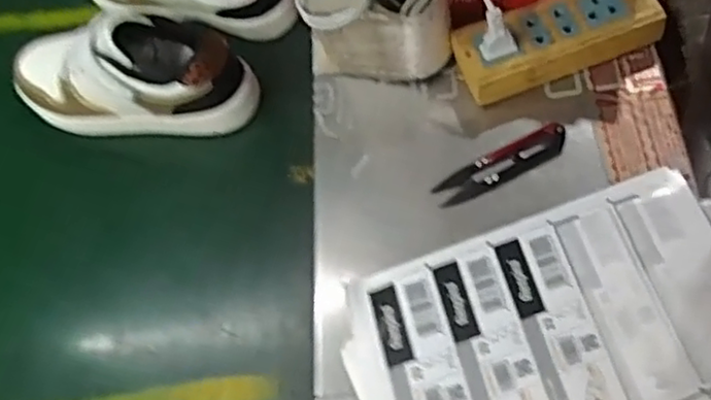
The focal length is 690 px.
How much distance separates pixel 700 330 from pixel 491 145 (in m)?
0.194

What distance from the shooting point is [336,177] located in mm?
518

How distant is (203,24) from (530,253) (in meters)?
0.362

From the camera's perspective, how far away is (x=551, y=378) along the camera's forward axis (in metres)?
0.408

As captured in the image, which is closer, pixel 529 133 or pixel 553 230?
pixel 553 230

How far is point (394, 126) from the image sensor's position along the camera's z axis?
52.4 centimetres

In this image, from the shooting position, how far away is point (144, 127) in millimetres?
588

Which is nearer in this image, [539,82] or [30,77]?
[539,82]

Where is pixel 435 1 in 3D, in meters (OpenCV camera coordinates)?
(0.057, -0.139, 0.473)

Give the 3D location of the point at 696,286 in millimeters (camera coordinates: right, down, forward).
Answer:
(213, 55, 407)

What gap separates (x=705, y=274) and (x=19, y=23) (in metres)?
0.607

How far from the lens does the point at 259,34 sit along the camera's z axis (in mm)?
611

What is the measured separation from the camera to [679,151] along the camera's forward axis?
45.5cm

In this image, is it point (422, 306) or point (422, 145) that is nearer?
point (422, 306)

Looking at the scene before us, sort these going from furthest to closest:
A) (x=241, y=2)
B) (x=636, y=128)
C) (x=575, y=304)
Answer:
(x=241, y=2) > (x=636, y=128) > (x=575, y=304)

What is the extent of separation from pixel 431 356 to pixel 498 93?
0.631ft

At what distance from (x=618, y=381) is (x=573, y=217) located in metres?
0.110

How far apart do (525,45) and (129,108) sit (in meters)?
0.305

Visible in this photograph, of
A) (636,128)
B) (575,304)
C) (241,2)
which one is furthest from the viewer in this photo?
(241,2)

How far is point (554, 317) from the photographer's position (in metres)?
0.423

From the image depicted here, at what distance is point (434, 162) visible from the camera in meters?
0.511

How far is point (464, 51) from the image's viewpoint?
496 millimetres

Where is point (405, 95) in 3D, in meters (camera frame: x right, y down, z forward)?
(0.040, -0.081, 0.533)
